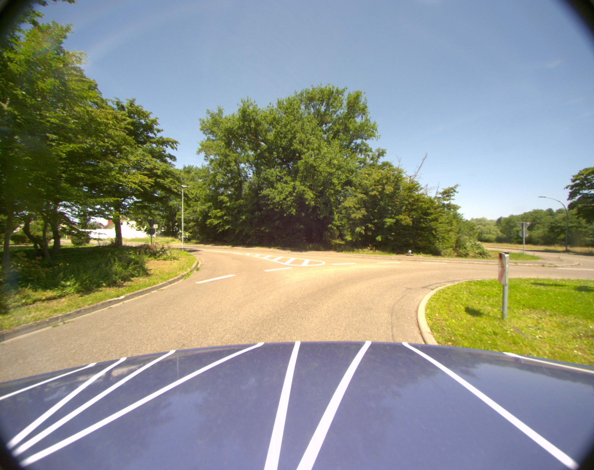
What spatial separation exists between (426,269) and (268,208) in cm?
1631

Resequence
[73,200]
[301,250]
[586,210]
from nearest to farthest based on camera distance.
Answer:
1. [73,200]
2. [301,250]
3. [586,210]

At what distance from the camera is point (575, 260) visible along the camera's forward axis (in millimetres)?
17106

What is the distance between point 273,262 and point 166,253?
591 cm

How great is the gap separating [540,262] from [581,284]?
10729mm

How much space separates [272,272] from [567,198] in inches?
1574

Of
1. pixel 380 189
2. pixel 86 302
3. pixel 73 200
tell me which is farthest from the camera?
pixel 380 189

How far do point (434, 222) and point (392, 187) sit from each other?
446 centimetres

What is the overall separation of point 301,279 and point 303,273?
1388mm

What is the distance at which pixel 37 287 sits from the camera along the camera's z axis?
5008 millimetres

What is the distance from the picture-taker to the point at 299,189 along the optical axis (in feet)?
56.5

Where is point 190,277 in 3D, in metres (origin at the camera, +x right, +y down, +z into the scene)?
(-4.35, 1.62, 8.42)

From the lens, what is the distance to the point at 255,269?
10252mm

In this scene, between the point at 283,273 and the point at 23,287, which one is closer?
the point at 23,287

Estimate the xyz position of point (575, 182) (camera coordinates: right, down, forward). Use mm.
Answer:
(33694, -6669, 25364)

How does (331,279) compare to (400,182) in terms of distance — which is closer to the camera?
(331,279)

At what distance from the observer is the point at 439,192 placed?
53.7 feet

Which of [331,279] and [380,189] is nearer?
[331,279]

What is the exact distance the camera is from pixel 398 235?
59.5 feet

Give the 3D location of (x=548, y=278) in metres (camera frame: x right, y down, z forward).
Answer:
(10.62, 1.73, 8.85)

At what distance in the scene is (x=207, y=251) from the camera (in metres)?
20.9

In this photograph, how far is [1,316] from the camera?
3.85 meters

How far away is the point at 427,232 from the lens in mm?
17496
